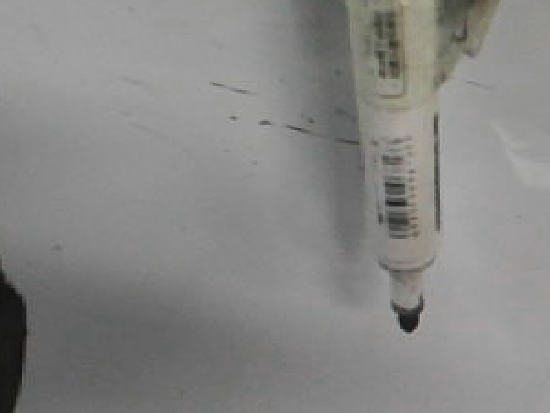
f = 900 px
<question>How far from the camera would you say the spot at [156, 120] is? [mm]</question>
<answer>~199 millimeters</answer>
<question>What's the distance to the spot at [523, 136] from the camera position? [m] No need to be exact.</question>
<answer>~0.19 meters</answer>
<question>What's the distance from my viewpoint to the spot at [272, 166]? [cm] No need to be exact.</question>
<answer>~20 centimeters</answer>
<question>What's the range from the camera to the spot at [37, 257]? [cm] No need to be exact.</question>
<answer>~23 centimeters</answer>
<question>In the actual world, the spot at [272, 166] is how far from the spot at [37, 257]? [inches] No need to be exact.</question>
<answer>~3 inches</answer>
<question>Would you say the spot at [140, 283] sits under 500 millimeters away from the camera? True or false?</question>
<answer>true</answer>
